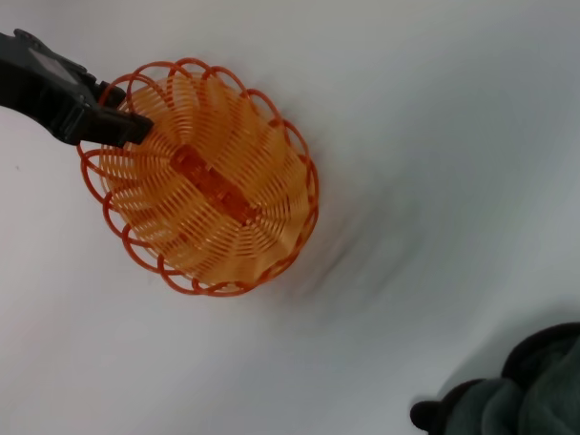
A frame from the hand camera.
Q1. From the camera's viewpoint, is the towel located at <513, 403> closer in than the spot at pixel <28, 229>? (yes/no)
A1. Yes

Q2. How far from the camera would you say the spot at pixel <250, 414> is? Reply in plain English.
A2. Somewhere near 0.356 m.

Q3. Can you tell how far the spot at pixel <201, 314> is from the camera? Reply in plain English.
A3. I'd estimate 0.364 m.

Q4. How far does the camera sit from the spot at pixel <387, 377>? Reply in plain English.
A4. It's roughly 0.345 m from the lens.

